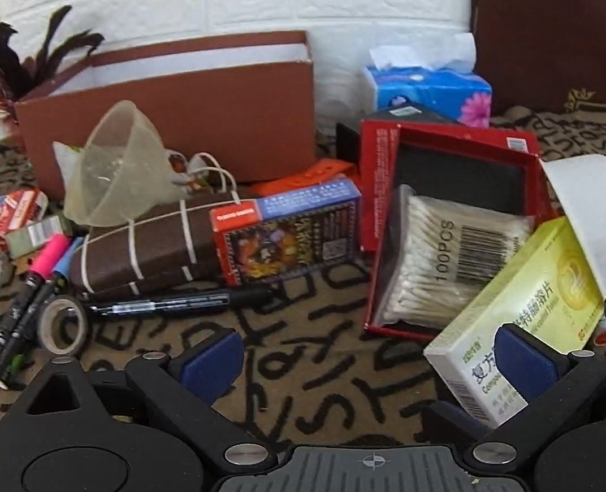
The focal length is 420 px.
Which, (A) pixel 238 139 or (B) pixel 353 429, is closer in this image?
(B) pixel 353 429

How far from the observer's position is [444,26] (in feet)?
1.47

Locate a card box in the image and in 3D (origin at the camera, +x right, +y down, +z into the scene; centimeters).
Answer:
(289, 235), at (-0.8, -0.6, 25.5)

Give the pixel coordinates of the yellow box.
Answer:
[516,315]

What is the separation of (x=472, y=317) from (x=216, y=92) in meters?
0.25

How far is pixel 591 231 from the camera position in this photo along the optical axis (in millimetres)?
191

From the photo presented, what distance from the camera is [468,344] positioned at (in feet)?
0.56

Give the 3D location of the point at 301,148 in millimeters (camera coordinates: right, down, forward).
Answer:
(-3, -83, 356)

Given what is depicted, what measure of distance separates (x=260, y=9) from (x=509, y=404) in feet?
1.52

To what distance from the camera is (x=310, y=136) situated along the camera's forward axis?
0.35 meters

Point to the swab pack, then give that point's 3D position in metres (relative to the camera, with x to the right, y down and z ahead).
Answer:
(443, 253), at (0.076, 0.005, 0.221)

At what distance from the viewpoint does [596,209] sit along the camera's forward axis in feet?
0.63

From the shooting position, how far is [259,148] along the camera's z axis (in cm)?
35.2

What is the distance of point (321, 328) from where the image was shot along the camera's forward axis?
24.7 cm

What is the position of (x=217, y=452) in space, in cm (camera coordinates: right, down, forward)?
(-1.5, 3.4, 6.3)

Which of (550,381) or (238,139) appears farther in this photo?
(238,139)

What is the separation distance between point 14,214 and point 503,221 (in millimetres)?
402

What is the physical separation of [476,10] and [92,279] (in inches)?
19.21

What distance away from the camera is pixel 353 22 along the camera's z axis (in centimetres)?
44.8

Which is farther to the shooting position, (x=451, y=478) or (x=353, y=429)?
(x=353, y=429)

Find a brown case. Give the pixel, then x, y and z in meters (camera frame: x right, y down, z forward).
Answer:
(149, 247), at (-0.102, 0.002, 0.267)

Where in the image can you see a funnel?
[116,174]

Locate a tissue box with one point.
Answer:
(426,95)
